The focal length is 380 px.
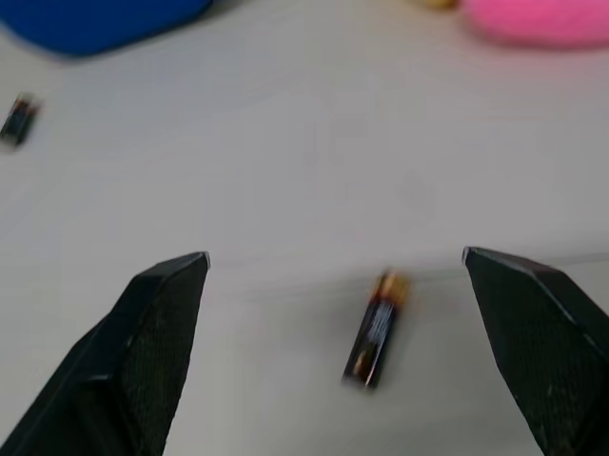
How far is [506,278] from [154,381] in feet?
0.247

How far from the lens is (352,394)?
5.54 inches

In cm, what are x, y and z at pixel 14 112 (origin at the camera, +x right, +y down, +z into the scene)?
(-23.4, -9.4, 30.1)

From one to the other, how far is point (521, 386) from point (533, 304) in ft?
0.057

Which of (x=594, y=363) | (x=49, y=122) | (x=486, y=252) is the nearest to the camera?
(x=594, y=363)

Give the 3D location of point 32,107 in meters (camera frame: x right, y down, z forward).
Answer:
(-0.232, -0.103, 0.319)

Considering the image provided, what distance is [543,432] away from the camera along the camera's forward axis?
0.222 ft

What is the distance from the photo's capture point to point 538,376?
7.0 cm

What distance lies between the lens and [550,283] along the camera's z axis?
0.070m

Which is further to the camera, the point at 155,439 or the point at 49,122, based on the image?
the point at 49,122

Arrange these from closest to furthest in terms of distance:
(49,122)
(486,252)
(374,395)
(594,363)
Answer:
1. (594,363)
2. (486,252)
3. (374,395)
4. (49,122)

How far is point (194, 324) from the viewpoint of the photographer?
88 mm

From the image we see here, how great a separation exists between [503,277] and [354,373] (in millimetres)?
81

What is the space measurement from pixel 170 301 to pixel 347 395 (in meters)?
0.094

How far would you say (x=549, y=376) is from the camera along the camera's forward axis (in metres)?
0.067

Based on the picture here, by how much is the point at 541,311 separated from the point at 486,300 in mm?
21

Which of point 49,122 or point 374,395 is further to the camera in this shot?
point 49,122

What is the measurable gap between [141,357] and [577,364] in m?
0.072

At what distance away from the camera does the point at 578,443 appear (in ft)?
0.199

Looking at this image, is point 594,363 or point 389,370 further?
point 389,370

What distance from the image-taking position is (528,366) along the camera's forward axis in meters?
0.072

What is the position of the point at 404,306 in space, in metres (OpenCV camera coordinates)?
(0.044, 0.034, 0.156)

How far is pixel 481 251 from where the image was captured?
0.320 ft
